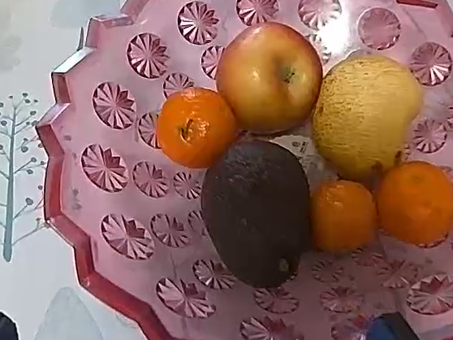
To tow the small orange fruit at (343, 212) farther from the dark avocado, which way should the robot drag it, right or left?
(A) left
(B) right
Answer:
B
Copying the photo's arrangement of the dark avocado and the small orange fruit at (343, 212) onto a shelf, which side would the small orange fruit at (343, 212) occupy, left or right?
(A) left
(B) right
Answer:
B
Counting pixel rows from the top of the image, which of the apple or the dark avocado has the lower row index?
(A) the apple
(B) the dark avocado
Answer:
A
